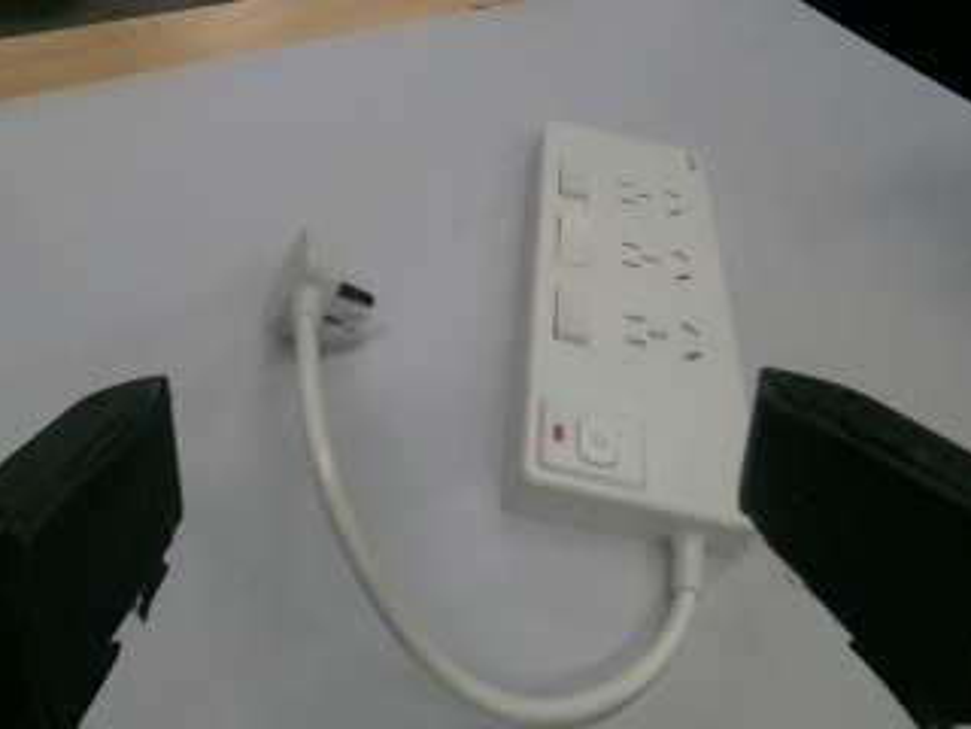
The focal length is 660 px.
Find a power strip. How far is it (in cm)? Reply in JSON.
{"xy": [629, 411], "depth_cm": 23.9}
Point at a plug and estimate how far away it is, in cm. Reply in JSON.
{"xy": [307, 290], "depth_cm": 23.8}
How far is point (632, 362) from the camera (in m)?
0.25
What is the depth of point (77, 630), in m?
0.07
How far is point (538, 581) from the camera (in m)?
0.22
